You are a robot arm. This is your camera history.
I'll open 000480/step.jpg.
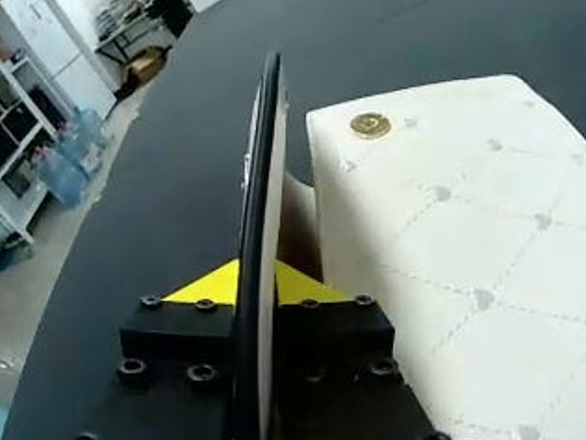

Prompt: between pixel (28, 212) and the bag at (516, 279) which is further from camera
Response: pixel (28, 212)

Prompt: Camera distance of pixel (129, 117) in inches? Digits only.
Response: 156.8

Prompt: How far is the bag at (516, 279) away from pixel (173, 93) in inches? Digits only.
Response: 27.9

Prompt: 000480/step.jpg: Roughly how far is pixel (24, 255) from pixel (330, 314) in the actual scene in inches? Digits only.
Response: 139.5

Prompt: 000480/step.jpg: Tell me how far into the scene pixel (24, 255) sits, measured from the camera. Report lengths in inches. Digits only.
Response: 110.1

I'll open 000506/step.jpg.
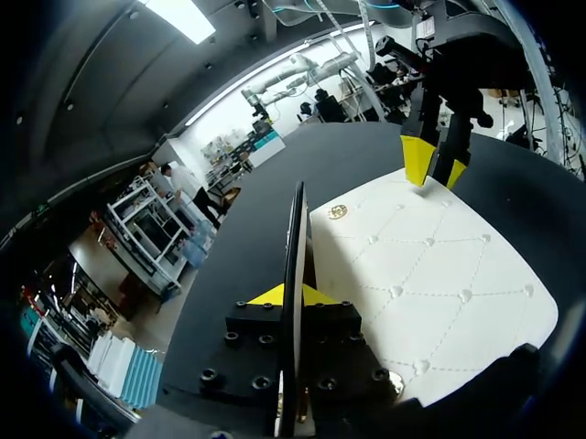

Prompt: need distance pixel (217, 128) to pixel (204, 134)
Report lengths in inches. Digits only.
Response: 18.8

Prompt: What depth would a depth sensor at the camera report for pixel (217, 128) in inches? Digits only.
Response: 207.7

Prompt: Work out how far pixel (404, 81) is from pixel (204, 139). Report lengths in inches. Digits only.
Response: 225.2

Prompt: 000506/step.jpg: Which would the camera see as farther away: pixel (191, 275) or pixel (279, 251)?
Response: pixel (191, 275)

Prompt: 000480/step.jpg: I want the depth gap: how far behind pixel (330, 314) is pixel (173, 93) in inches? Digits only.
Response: 23.8

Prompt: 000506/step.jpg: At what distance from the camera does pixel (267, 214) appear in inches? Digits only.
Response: 19.3

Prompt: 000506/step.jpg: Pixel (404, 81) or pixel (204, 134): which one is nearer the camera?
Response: pixel (404, 81)

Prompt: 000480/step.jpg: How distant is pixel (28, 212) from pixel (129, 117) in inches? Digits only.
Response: 62.4

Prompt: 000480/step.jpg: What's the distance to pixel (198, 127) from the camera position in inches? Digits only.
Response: 20.0

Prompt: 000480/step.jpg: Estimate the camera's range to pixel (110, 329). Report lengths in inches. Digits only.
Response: 12.0

